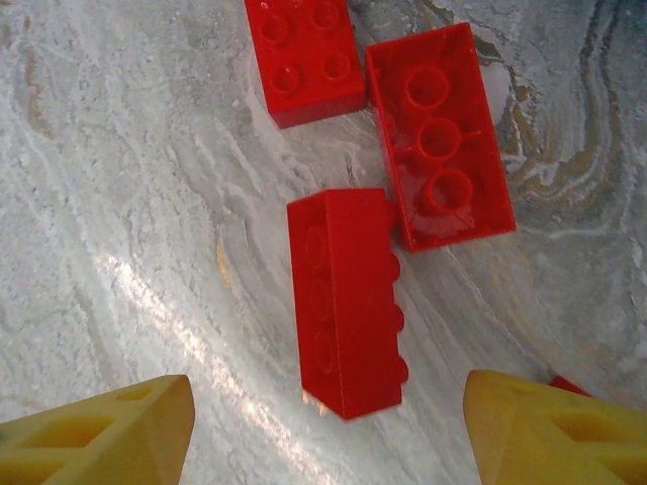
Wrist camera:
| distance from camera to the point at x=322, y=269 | 12.0 centimeters |
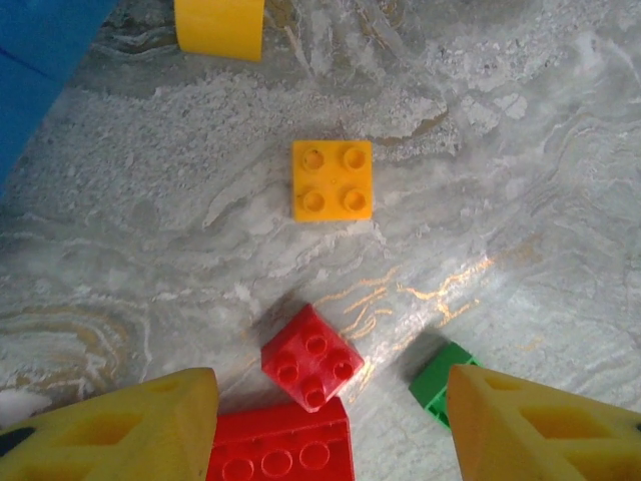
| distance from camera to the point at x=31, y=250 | 15.7 centimeters |
